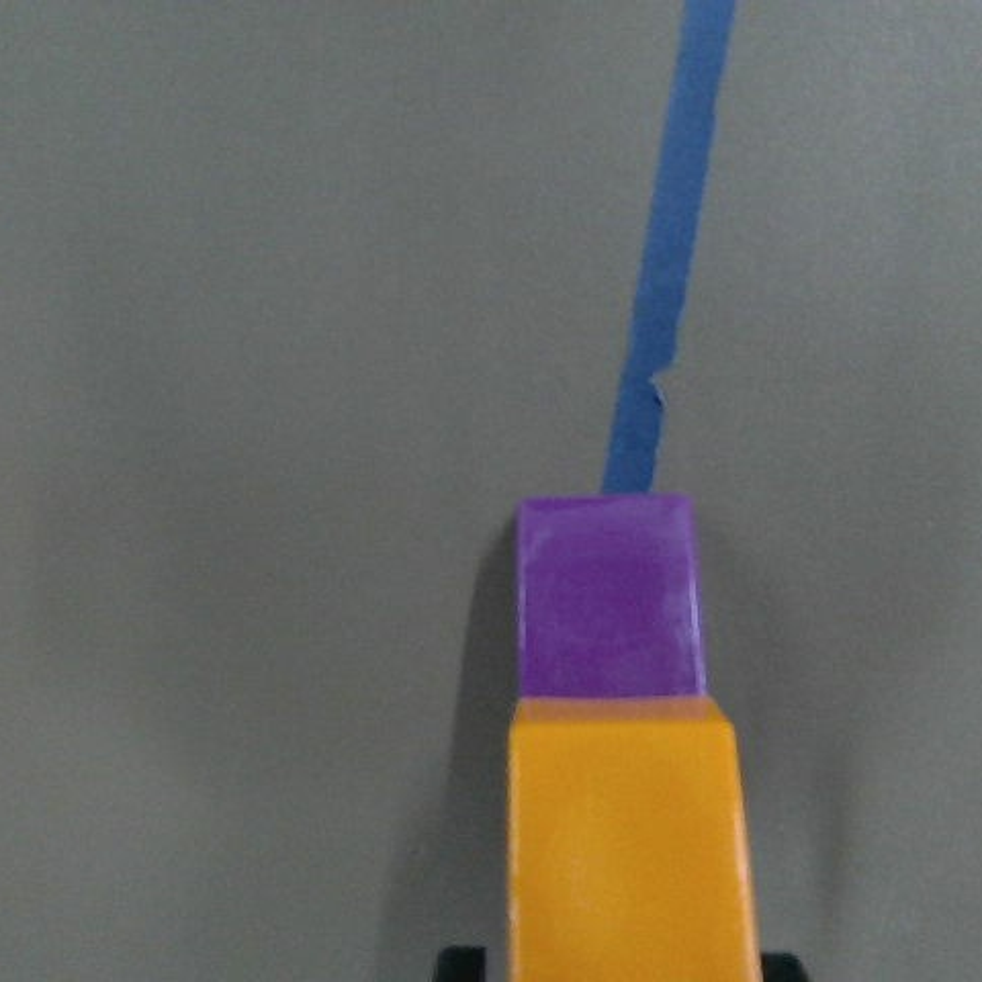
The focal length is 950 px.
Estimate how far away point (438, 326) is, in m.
0.188
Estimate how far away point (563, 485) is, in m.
0.187
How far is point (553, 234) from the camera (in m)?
0.187
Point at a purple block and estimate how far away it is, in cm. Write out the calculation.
Position in the image: (608, 563)
Edge pixels: (521, 598), (696, 595)
Span in pixels = √((696 − 521)² + (598 − 595)²) = 175 px
Real span ≈ 3.0 cm
Depth = focal length × real span / span in pixels = 950 × 3.0 / 175 = 16.3 cm
